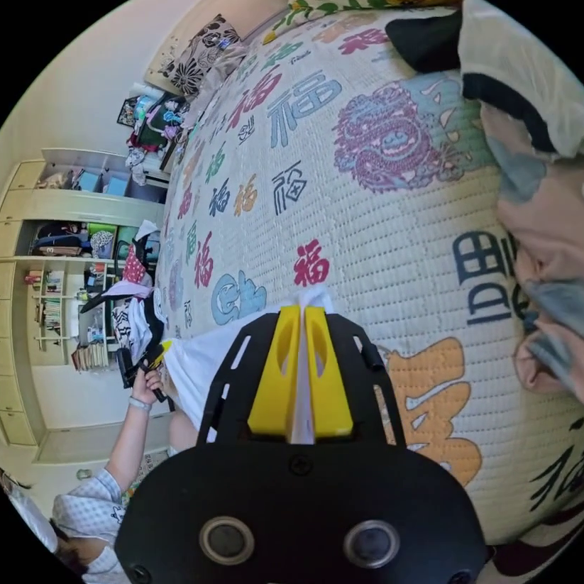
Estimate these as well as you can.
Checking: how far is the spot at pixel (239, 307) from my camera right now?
28.0 cm

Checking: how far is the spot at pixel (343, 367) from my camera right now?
7.5 cm

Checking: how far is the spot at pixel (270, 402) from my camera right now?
6.3 cm

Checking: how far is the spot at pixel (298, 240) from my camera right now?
21.0 cm

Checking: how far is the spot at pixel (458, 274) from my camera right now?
10.9 cm

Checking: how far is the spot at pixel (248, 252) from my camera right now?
27.5 cm

